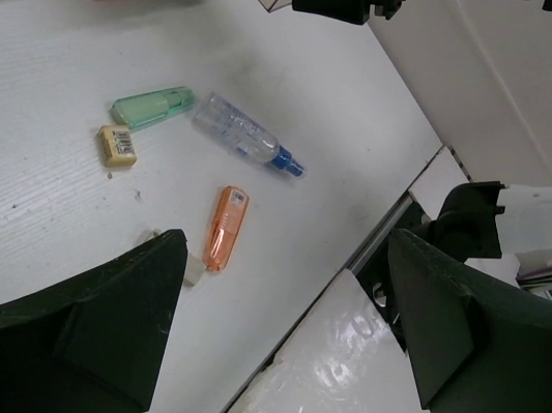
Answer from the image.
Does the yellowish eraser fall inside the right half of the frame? No
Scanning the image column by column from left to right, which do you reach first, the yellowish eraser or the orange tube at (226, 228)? The yellowish eraser
